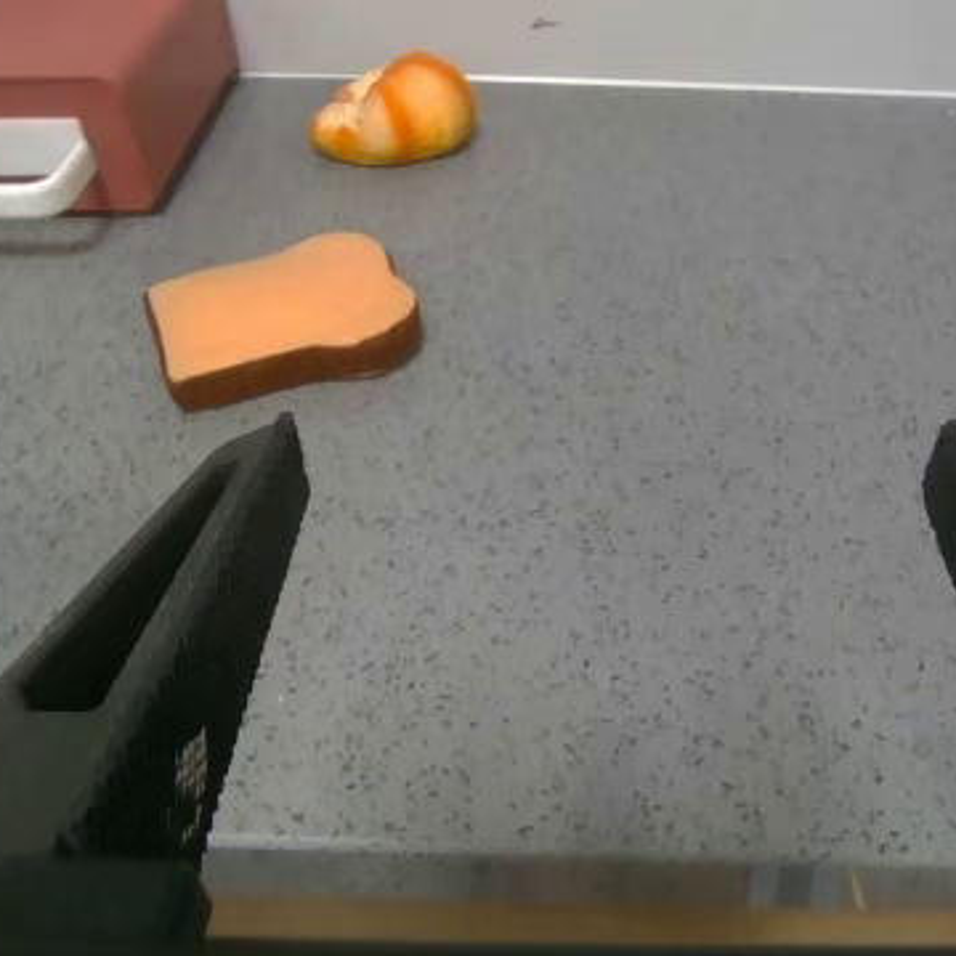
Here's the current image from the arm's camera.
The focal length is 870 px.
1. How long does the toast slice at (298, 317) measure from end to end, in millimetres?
It's about 114 mm long.
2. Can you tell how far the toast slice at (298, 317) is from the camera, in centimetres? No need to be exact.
The camera is 39 cm from the toast slice at (298, 317).
